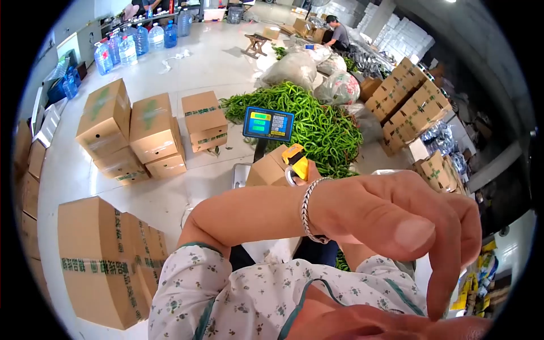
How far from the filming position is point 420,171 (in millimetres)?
1135

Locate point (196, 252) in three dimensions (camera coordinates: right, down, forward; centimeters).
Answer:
(-9.8, 9.7, 17.5)

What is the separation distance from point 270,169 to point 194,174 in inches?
20.87

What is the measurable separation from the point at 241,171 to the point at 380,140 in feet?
4.58

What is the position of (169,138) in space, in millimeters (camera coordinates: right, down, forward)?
(-493, -150, 663)

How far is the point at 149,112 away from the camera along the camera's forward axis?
1.904 ft

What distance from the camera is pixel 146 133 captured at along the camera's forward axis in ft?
1.86

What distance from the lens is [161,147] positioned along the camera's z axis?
676 millimetres

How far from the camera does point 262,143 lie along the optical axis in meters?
0.95

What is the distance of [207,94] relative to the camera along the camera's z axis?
0.98 m

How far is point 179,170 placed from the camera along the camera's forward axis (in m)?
0.88

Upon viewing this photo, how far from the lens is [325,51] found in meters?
1.91

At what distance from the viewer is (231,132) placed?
3.787ft

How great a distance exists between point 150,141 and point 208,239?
25.58 inches

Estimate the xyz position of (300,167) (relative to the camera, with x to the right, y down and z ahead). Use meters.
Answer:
(0.071, -0.014, 0.559)
